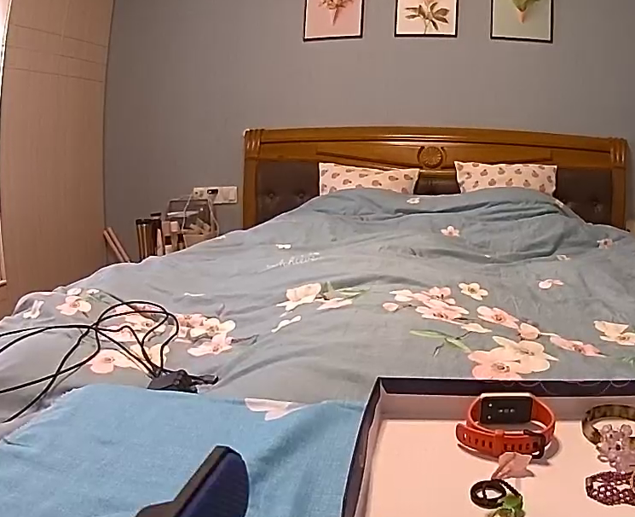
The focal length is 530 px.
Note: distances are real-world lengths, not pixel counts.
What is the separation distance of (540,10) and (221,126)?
1.647 m

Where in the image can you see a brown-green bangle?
[620, 425]

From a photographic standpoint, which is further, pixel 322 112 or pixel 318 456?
pixel 322 112

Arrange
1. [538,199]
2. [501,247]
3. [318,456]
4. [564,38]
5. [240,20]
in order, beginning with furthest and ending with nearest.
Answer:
[240,20], [564,38], [538,199], [501,247], [318,456]

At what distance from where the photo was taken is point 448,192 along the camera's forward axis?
7.281 ft

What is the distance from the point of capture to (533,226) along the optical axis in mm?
1780

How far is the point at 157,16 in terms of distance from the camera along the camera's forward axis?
2.609 m

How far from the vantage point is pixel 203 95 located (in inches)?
102.54

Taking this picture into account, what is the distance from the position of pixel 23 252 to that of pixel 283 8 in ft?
5.577

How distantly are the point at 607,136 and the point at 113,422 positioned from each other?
7.837 feet

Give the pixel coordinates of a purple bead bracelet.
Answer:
[609, 485]

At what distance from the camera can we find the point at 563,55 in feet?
6.948

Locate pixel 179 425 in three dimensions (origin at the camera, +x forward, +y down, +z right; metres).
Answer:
(0.392, 0.126, -0.114)

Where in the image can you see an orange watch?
(507,422)

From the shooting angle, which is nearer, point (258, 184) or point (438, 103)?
point (438, 103)

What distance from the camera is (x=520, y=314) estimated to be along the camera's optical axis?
2.969ft

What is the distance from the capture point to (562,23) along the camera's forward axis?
6.860ft

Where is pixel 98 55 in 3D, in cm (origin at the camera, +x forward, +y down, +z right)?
(264.2, -112.6, -129.9)

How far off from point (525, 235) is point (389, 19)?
4.205 feet

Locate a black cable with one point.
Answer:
(64,348)

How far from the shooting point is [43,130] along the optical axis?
2.314m
